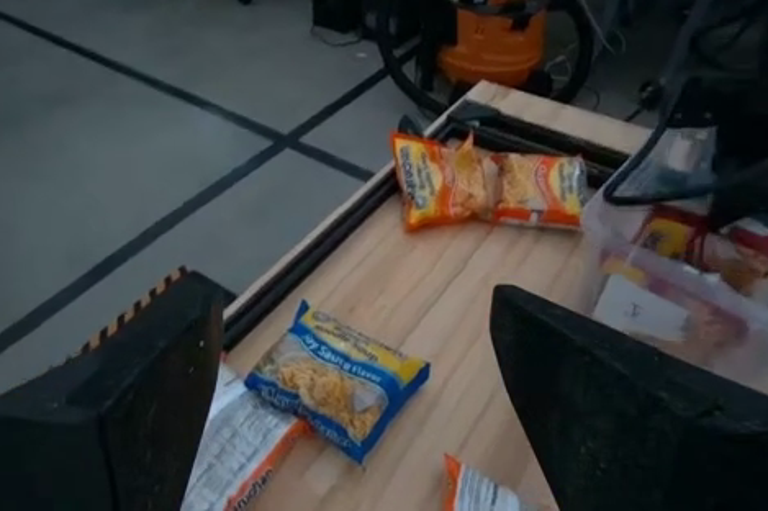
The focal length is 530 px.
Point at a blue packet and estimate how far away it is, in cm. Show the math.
Position in the image: (339, 380)
Endpoints: (282, 337), (396, 415)
Span in pixels = sqrt((396 - 282)**2 + (415 - 337)**2) = 138 px
True span ~ 11.9 cm
Depth = focal length * true span / span in pixels = 530 * 11.9 / 138 = 45.7 cm
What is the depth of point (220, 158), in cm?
226.5
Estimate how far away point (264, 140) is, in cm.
235.2
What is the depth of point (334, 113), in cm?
250.2
